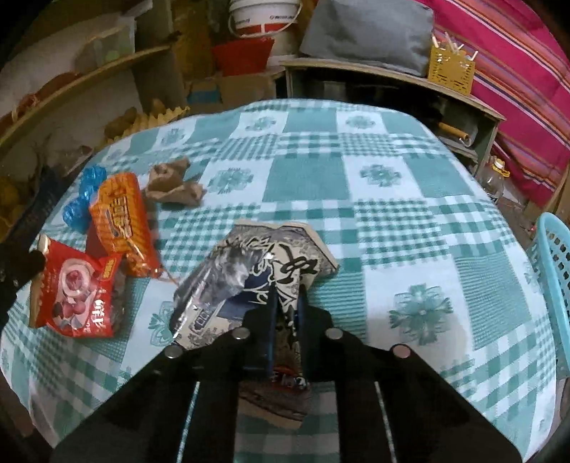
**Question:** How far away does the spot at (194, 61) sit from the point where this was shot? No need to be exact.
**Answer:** 0.61 m

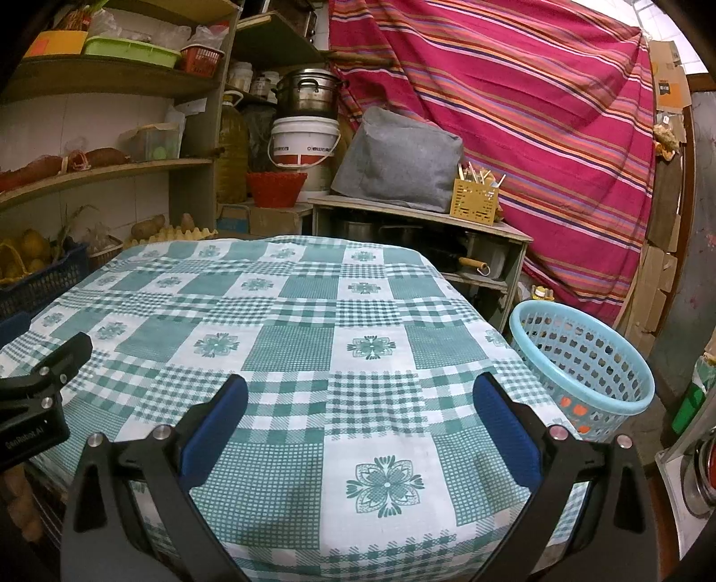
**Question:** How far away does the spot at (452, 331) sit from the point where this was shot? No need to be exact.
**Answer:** 0.31 m

